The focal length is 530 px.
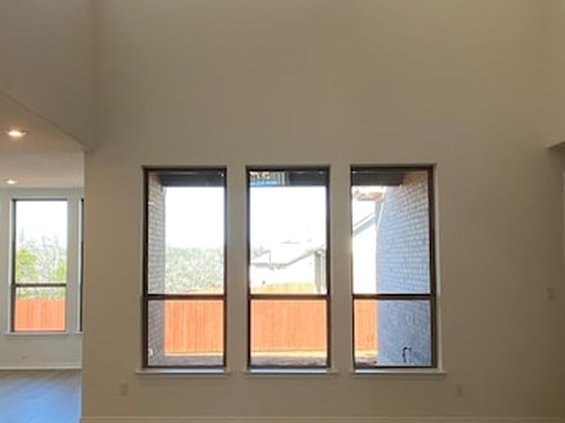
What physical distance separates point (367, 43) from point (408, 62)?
422 mm

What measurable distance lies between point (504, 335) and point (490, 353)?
206 mm

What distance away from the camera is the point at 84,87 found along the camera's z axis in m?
4.68

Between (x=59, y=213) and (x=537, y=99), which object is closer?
(x=537, y=99)

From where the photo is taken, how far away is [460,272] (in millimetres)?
4950

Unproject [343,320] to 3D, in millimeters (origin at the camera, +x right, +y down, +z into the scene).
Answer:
(565, 1016, 4922)

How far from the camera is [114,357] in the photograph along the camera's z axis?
188 inches

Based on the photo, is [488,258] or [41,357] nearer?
[488,258]

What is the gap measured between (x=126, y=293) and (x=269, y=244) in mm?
1418

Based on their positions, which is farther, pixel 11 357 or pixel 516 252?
pixel 11 357

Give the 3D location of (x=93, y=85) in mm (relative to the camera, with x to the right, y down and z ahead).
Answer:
(-1755, -1158, 4922)

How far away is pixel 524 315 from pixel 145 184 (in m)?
3.72

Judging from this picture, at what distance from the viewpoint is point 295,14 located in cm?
514

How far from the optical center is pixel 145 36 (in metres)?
5.07

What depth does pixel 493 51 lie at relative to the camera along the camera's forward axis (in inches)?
203

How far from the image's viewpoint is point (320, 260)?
509cm

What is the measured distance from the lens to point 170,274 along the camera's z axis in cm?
506

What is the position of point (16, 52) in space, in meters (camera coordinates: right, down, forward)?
(-1.71, -1.02, 3.41)

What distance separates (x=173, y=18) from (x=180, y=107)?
2.82 ft

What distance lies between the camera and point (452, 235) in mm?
4978

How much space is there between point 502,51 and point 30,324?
6.86 m
